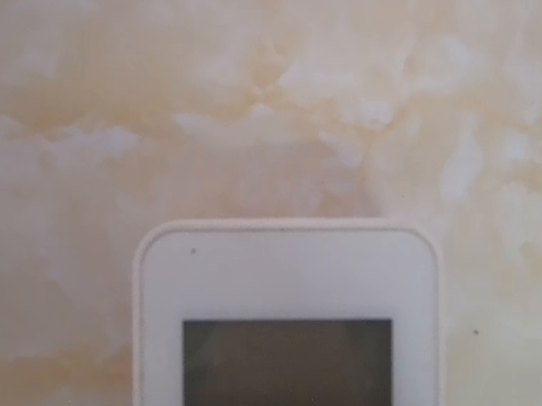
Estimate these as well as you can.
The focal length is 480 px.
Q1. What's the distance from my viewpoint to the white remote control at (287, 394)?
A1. about 8.0 centimeters

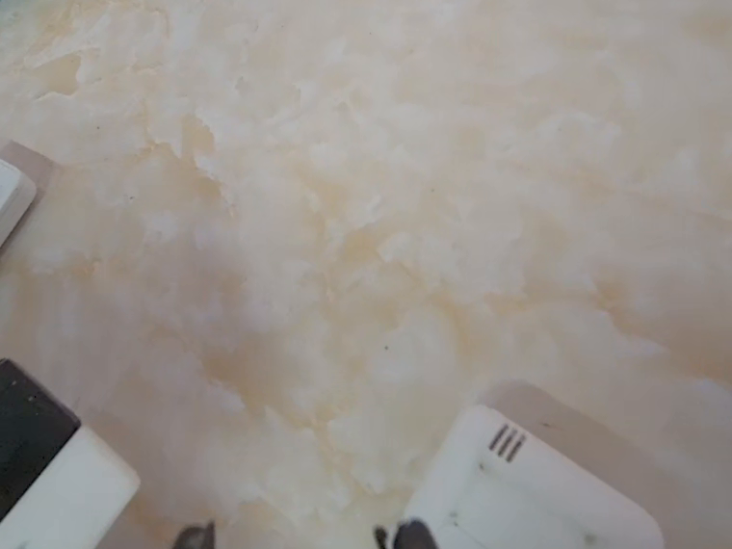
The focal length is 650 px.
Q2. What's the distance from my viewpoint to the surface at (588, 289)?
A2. about 20.5 centimeters

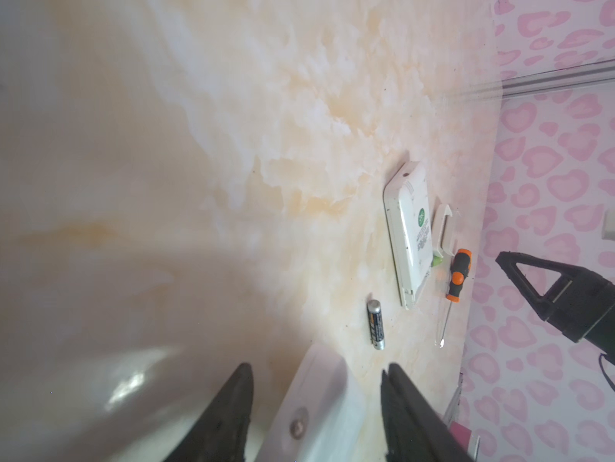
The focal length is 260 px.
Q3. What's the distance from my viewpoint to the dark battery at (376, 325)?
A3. about 19.9 centimeters

